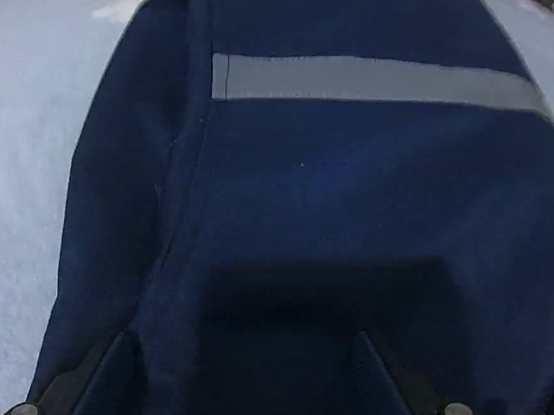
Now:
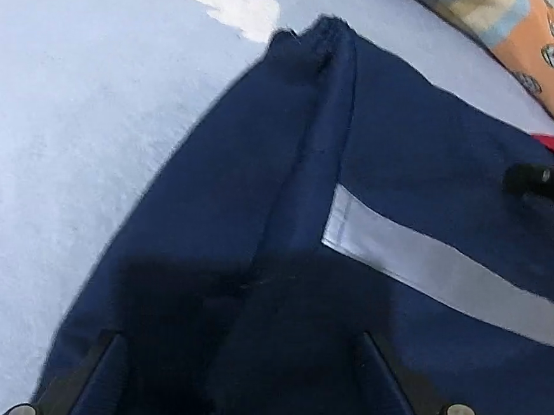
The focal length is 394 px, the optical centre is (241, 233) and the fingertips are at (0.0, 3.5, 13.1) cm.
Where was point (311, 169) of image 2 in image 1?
[193, 59]
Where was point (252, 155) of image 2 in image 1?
[153, 71]
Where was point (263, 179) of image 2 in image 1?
[166, 82]
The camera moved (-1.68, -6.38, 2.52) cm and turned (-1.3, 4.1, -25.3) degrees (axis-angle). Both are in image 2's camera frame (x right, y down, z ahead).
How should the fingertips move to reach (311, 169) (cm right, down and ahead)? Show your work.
In image 1: (193, 59)
Lens distortion: too large to triangulate
Estimated depth ≈ 14.5 cm
Right of the camera = (x - centre x) × depth / focal length = (311 - 241) × 14.5 / 394 = 2.6 cm
Down from the camera = (y - centre y) × depth / focal length = (169 - 233) × 14.5 / 394 = -2.4 cm
From the fingertips = (right, down, depth) - fingertips = (2.6, -2.4, 14.5) - (0.0, 3.5, 13.1) = (2.6, -5.9, 1.4) cm
Between the fingers? no
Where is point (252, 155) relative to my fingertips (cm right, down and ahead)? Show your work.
In image 1: (153, 71)
Lens distortion: too large to triangulate
Estimated depth ≈ 14.9 cm
Right of the camera = (x - centre x) × depth / focal length = (252 - 241) × 14.9 / 394 = 0.4 cm
Down from the camera = (y - centre y) × depth / focal length = (155 - 233) × 14.9 / 394 = -2.9 cm
From the fingertips = (right, down, depth) - fingertips = (0.4, -2.9, 14.9) - (0.0, 3.5, 13.1) = (0.4, -6.4, 1.8) cm
Between the fingers? no
